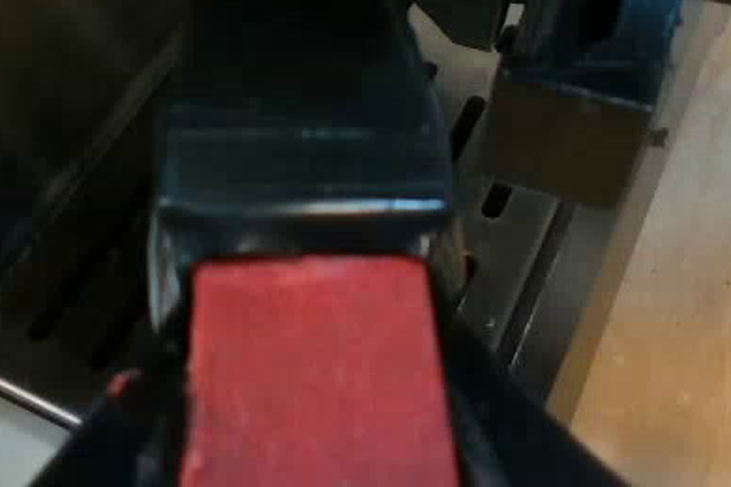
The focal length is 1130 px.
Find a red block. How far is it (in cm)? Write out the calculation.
Pixel: (319, 459)
Opposite edges: (190, 416), (447, 416)
Size in the image = 447 - 190 = 257 px
Real size ≈ 1.9 cm
Depth = focal length · real size / size in the image = 1130 · 1.9 / 257 = 8.4 cm
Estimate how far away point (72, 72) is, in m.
0.27
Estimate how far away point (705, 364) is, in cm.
31.6
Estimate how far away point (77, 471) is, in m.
0.09
